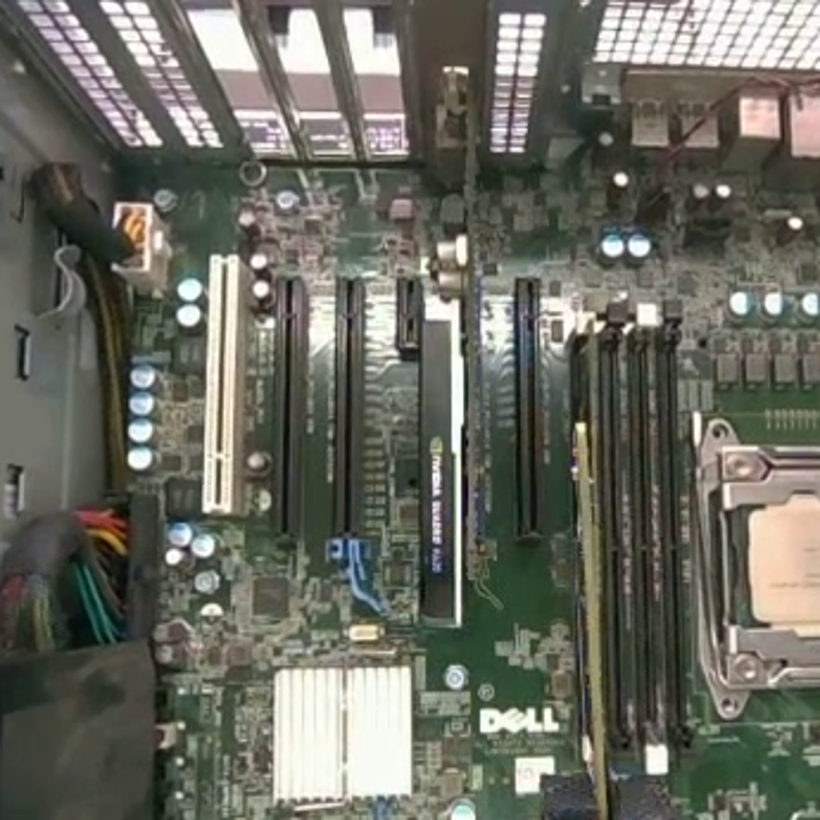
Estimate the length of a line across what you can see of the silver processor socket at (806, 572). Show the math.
True size ≈ 8.3 cm
Edge pixels: (803, 447), (810, 687)
Size in the image = sqrt((810 - 803)^2 + (687 - 447)^2) = 240 px
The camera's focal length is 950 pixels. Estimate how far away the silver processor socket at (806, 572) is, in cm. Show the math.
Depth = focal length * true size / size in the image = 950 * 8.3 / 240 = 32.9 cm
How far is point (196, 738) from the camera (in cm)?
30.6
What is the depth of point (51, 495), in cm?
27.3
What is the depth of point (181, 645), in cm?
30.8
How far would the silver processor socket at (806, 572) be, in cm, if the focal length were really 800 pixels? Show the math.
Depth = focal length * true size / size in the image = 800 * 8.3 / 240 = 27.7 cm
